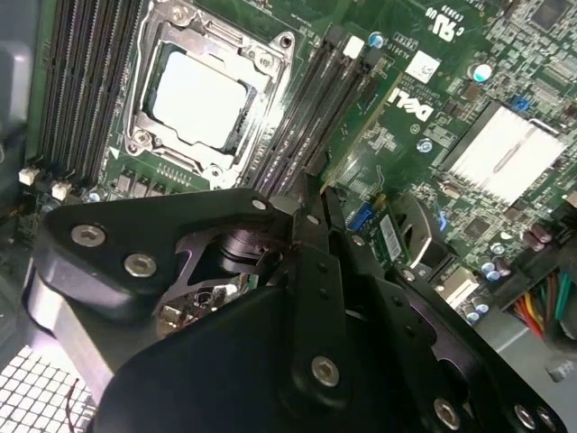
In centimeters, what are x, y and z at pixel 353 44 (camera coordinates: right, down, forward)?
(3.0, -7.6, 16.1)

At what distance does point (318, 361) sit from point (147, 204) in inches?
2.26

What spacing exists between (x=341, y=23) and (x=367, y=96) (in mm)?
37

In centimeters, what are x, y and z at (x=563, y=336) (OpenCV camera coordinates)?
(14.8, 6.6, 19.0)

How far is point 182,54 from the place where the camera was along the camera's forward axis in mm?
179

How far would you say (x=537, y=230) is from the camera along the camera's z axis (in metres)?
0.213

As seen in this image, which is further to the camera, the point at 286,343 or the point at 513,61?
the point at 513,61

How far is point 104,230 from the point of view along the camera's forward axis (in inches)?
3.05

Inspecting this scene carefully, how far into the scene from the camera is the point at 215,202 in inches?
4.21

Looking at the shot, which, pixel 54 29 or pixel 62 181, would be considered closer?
pixel 54 29

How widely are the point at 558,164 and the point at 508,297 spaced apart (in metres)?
0.085

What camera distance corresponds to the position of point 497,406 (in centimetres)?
8.2

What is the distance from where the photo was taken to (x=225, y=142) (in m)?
0.202

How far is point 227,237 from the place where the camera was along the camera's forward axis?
11.2 cm

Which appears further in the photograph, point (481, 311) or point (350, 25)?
point (481, 311)

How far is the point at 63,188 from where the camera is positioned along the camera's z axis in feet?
0.704

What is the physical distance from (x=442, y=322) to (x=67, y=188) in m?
0.217

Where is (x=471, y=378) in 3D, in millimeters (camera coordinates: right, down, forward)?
(49, 44, 94)

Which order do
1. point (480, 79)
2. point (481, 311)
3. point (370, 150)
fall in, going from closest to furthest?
point (480, 79) < point (370, 150) < point (481, 311)

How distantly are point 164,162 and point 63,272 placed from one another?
0.519 feet

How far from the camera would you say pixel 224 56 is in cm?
17.8

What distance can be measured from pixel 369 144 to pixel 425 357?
0.467 feet

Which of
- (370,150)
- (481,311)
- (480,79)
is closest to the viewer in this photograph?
(480,79)
